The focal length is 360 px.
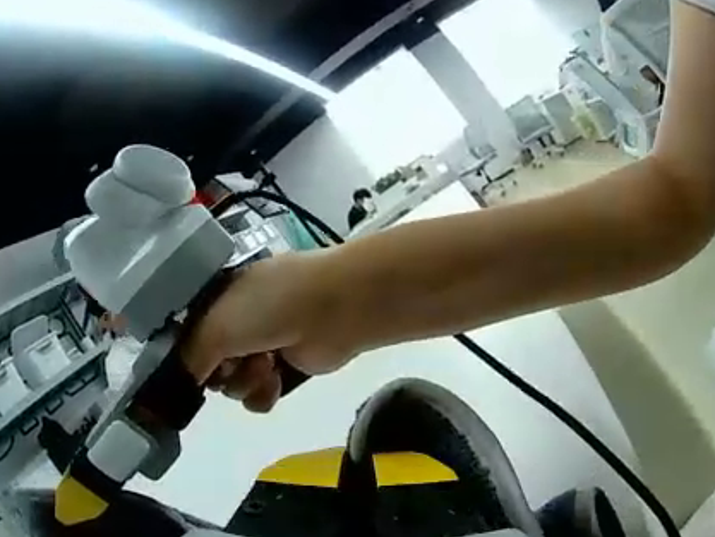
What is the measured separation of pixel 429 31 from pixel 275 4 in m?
2.845

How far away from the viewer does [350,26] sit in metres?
4.125

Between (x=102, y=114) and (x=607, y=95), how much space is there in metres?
3.398

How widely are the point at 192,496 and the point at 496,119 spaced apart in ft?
18.206

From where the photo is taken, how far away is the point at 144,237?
0.152 metres

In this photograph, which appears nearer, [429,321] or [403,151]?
[429,321]

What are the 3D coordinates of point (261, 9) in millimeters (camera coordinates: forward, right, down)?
(2794, -916, -2545)

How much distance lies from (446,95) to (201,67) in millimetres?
3568

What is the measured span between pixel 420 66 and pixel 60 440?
6.087 m

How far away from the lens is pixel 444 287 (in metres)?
0.146

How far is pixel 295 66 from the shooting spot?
4.252 meters

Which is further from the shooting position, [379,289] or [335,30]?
[335,30]

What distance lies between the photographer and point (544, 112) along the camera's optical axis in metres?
4.034

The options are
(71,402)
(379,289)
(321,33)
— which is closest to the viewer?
(379,289)

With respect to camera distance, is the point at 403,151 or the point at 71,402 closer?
the point at 71,402

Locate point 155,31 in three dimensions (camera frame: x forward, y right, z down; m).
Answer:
(1.667, -1.261, -1.521)

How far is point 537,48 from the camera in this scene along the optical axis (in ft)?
14.010

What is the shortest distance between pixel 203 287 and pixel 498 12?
244.17 inches

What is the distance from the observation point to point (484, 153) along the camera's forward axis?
15.306ft

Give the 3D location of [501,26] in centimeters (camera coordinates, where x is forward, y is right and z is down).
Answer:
(435.6, 221.5, -374.7)

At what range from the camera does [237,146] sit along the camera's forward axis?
192.42 inches

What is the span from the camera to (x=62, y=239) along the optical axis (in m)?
2.265

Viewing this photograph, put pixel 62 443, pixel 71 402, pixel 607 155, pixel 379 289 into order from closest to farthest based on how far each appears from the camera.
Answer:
pixel 379 289 → pixel 62 443 → pixel 71 402 → pixel 607 155
